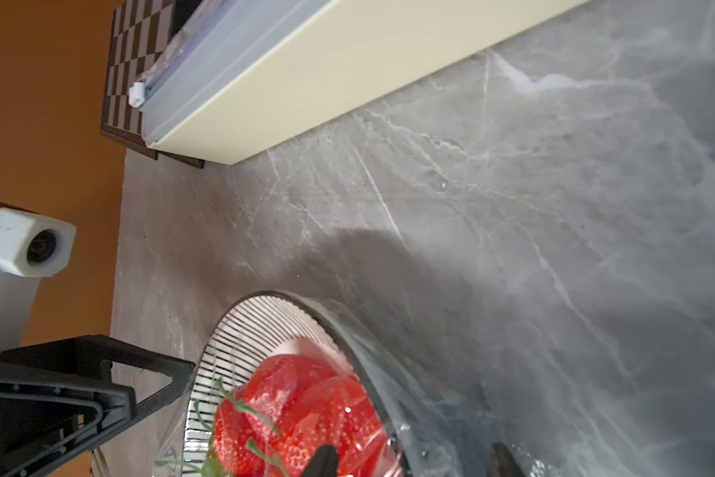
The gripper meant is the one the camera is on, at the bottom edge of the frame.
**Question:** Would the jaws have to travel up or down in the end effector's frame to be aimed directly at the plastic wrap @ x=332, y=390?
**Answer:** down

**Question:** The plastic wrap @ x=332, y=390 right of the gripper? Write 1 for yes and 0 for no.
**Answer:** 0

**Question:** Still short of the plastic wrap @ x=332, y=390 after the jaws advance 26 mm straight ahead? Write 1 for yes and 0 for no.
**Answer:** 1

